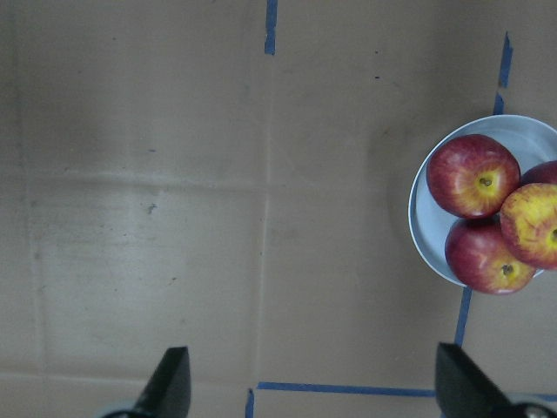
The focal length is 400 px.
(1) What would it take, sideways and vertically, for the arm to point at the pale apple seen at (528, 211)? Reply in plain English.
Solution: To face the pale apple seen at (528, 211) head-on, the hand should translate 7.5in to the right and 1.5in up.
